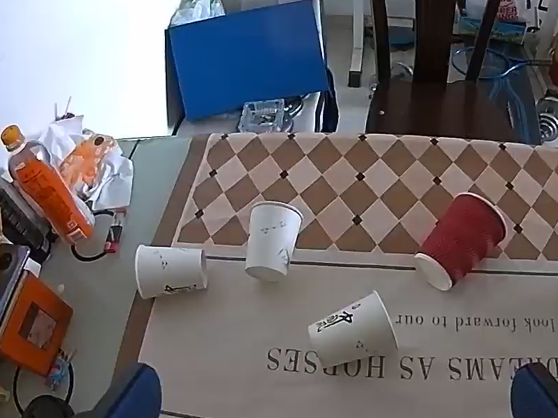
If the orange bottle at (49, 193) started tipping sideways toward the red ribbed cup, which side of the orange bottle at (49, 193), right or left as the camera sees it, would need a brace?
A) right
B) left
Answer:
A
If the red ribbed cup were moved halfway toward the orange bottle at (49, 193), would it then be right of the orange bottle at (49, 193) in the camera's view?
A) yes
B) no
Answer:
A
